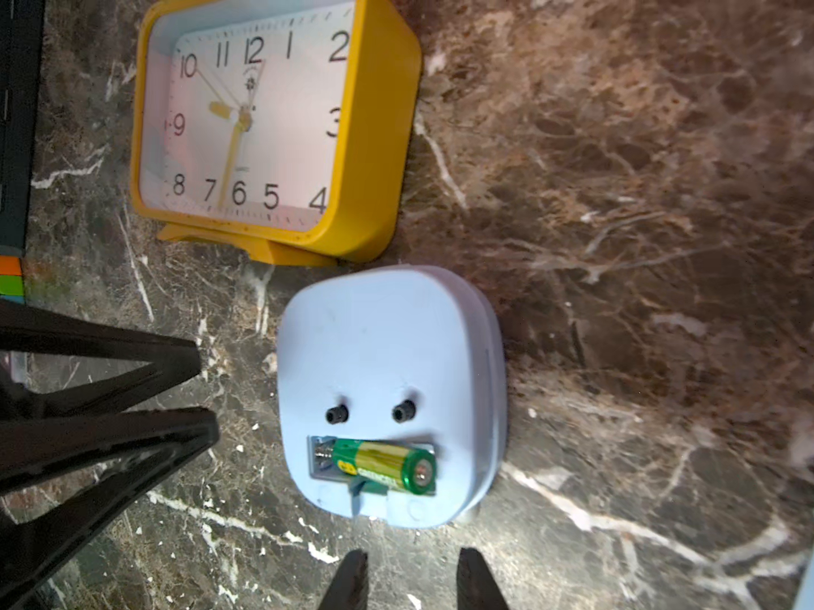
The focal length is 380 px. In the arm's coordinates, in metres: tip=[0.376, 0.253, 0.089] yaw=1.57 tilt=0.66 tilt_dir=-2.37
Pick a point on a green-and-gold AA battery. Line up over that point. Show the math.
Green-and-gold AA battery: at (392, 465)
Where the gripper would land: (462, 512)
Gap right in the image ≈ -0.021 m
Gap up in the image ≈ 0.014 m
Image right, in the arm's axes = (cos(yaw), sin(yaw)) = (cos(1.57), sin(1.57)) = (0.001, 1.000)
Image up, in the arm's axes = (-sin(yaw), cos(yaw)) = (-1.000, 0.001)
Move = gap right × image right + gap up × image up = -0.021 × (0.001, 1.000) + 0.014 × (-1.000, 0.001) = (-0.014, -0.021) m
Goal = tip + move = (0.376, 0.253) + (-0.014, -0.021) = (0.362, 0.232) m
Distance to move = √((-0.014)² + (-0.021)²) = 0.025 m
Lined up already (within 0.02 m)? 0.025 ≥ 0.02, so no
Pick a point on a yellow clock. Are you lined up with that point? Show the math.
Yellow clock: at (275, 100)
Where the gripper would land: (462, 512)
Gap right in the image ≈ -0.090 m
Gap up in the image ≈ 0.154 m
Image right, in the arm's axes = (cos(yaw), sin(yaw)) = (cos(1.57), sin(1.57)) = (0.001, 1.000)
Image up, in the arm's axes = (-sin(yaw), cos(yaw)) = (-1.000, 0.001)
Move = gap right × image right + gap up × image up = -0.090 × (0.001, 1.000) + 0.154 × (-1.000, 0.001) = (-0.154, -0.090) m
Goal = tip + move = (0.376, 0.253) + (-0.154, -0.090) = (0.222, 0.163) m
Distance to move = √((-0.154)² + (-0.090)²) = 0.178 m
Lined up (within 0.02 m)? 0.178 ≥ 0.02, so no
